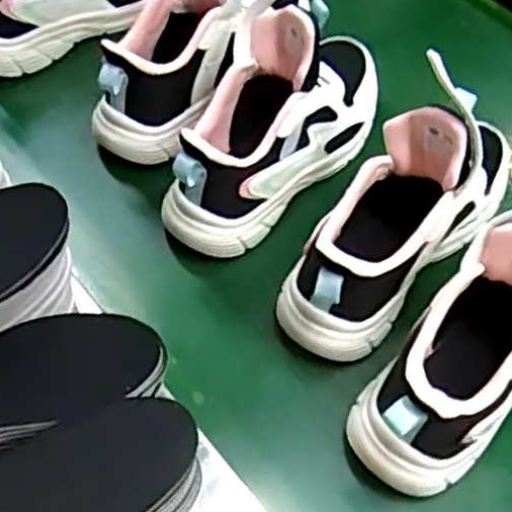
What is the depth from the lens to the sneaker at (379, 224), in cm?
54.5
